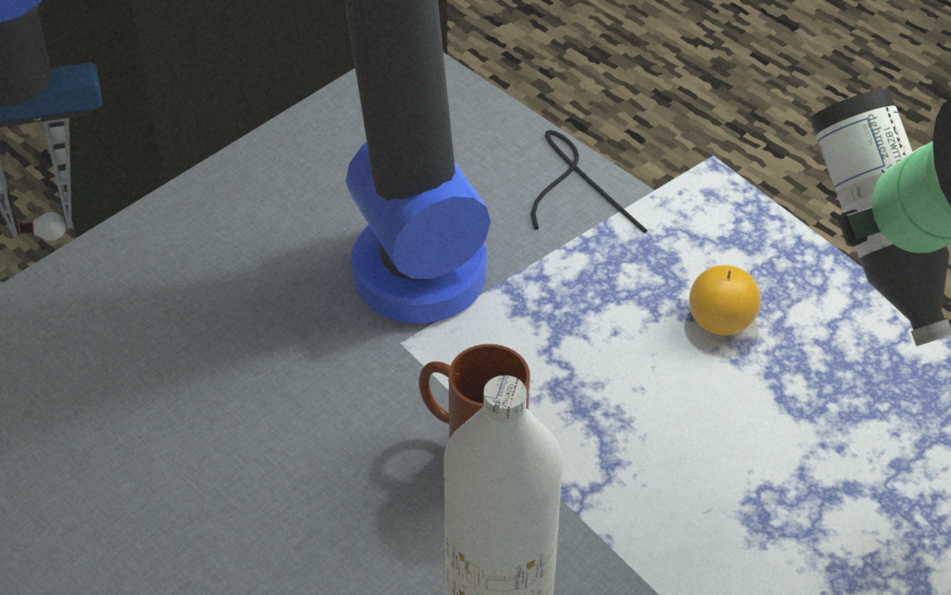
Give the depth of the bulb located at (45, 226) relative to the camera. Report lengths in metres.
Close to 1.37 m.
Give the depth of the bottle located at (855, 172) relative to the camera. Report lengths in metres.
Close to 1.29 m.
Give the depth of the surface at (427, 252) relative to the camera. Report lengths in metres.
Close to 1.55 m.
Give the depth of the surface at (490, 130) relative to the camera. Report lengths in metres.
Close to 1.80 m.
